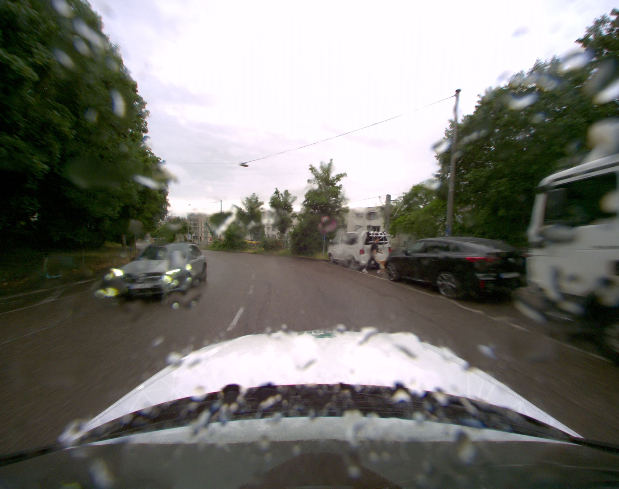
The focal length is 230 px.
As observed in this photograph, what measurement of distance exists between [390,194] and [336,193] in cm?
805

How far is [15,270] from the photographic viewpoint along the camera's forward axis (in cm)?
1007

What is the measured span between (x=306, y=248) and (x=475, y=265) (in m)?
16.1

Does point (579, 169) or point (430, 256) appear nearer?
point (579, 169)

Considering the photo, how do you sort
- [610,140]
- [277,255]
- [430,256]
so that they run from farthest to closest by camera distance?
[277,255], [430,256], [610,140]

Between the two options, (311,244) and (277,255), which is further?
(277,255)

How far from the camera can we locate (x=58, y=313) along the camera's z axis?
5600 millimetres

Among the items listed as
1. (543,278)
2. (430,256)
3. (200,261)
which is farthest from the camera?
(200,261)

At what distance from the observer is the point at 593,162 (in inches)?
113

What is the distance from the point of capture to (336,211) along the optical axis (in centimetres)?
1819

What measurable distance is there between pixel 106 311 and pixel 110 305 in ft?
1.83

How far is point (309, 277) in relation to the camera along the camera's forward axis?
9.97 m

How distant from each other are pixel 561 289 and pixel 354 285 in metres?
5.24

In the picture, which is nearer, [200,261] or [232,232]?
[200,261]

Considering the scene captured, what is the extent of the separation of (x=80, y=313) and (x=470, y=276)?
929cm

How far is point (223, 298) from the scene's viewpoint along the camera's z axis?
667cm

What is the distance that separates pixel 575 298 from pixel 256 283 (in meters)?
8.15

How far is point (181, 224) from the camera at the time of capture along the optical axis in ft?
227

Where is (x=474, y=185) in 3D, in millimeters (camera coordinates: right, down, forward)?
(14331, -5108, 20709)

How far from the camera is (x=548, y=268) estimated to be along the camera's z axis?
134 inches

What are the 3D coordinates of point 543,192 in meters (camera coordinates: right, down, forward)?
(3.29, -0.72, 3.33)

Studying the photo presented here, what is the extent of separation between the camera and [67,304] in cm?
648

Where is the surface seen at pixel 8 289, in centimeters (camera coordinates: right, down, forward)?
(-1095, 166, 832)
